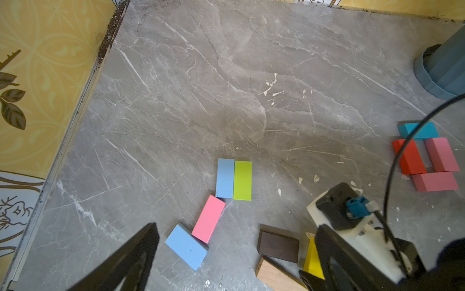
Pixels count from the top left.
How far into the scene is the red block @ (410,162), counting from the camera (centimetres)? 29.5 cm
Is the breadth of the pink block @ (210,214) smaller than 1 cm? no
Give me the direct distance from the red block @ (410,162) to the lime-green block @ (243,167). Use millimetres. 307 mm
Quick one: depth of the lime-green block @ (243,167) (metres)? 0.279 m
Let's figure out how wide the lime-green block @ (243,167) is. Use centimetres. 3.0 cm
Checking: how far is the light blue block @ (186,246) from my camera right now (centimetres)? 24.2 cm
